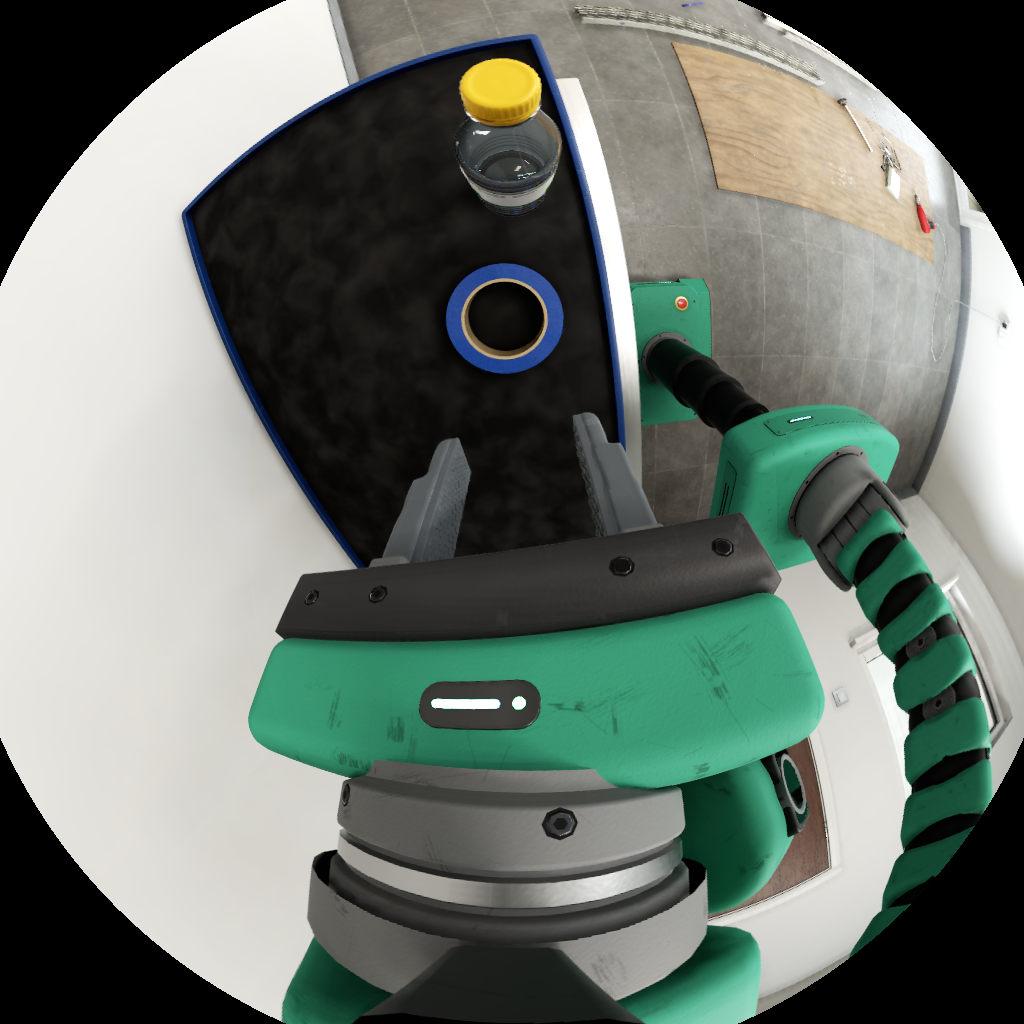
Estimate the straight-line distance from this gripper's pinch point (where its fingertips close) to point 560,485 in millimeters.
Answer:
297

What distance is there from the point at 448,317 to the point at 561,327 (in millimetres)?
109

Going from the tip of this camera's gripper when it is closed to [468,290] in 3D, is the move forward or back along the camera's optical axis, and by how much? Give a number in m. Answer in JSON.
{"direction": "forward", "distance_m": 0.115}

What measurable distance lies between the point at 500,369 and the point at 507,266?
0.105m

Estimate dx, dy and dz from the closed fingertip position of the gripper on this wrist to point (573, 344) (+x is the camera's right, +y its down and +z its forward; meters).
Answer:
(0.061, -0.145, 0.170)

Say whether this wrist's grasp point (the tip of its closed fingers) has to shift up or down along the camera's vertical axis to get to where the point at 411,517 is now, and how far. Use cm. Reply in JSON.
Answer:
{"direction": "down", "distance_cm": 3.2}

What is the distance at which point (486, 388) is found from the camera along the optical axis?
1.168 ft

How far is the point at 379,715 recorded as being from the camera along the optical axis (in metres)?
0.045

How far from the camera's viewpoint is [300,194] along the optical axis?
190 mm

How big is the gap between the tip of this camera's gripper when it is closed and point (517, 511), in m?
0.324

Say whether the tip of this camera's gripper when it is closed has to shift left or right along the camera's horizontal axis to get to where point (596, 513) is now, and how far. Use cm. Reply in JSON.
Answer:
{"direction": "right", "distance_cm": 2.3}

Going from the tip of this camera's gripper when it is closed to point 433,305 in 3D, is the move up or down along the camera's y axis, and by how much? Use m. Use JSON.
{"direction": "up", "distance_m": 0.181}

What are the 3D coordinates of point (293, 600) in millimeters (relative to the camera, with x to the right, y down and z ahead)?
(-56, 23, 71)

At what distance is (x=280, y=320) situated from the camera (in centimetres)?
28.7

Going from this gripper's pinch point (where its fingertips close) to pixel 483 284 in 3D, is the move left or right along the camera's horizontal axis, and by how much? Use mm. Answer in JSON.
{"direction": "left", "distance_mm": 29}

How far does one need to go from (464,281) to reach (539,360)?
108 millimetres

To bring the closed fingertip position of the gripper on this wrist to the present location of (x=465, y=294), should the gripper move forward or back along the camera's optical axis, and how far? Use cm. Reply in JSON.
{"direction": "forward", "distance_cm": 11.8}

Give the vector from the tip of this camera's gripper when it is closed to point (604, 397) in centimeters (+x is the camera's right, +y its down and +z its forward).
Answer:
(10.2, -9.9, 20.8)

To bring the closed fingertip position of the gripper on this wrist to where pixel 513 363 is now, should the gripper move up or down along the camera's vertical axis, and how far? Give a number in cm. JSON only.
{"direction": "up", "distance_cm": 11.7}

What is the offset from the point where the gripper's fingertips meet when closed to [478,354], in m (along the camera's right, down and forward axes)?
(-0.036, -0.125, 0.158)
